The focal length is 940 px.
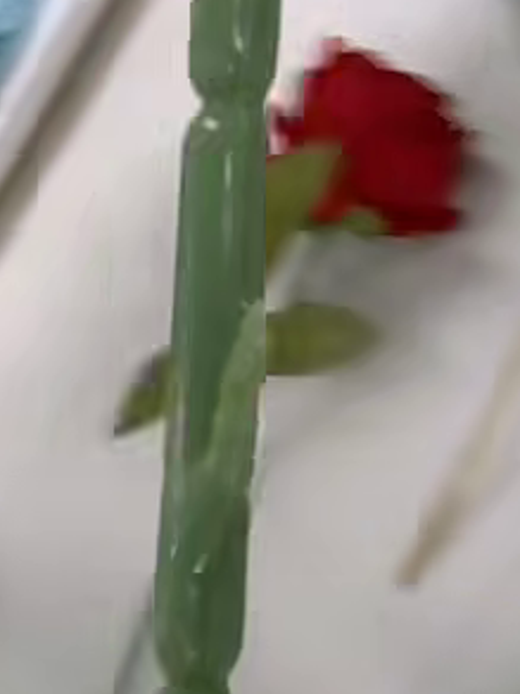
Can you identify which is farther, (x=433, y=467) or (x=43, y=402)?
(x=43, y=402)

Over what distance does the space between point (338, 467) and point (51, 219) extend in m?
0.308

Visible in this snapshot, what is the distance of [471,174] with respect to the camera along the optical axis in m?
0.395

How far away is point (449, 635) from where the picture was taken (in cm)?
31.8

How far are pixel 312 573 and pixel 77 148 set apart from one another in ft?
1.180

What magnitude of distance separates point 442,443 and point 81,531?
20.0cm

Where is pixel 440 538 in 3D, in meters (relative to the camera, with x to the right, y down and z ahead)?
(0.063, 0.068, 0.335)

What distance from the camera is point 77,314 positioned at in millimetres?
541

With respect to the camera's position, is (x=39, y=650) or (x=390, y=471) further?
(x=39, y=650)

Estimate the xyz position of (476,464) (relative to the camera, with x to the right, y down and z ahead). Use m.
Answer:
(0.076, 0.042, 0.339)

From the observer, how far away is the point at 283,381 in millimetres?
415

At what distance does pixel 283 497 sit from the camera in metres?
0.388

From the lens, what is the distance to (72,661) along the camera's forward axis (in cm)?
42.9

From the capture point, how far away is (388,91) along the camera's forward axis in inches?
14.90

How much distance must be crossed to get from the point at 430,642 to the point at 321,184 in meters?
0.170

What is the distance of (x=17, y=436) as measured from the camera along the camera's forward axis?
1.754ft

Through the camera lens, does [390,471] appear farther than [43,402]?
No

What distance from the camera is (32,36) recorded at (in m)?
0.705

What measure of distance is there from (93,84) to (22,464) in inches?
10.45

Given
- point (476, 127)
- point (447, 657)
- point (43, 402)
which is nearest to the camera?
point (447, 657)

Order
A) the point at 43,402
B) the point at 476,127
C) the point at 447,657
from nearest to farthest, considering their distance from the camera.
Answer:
the point at 447,657
the point at 476,127
the point at 43,402

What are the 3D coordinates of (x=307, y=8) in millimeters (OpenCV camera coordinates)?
(22, -172, 510)

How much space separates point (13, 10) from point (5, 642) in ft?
1.578
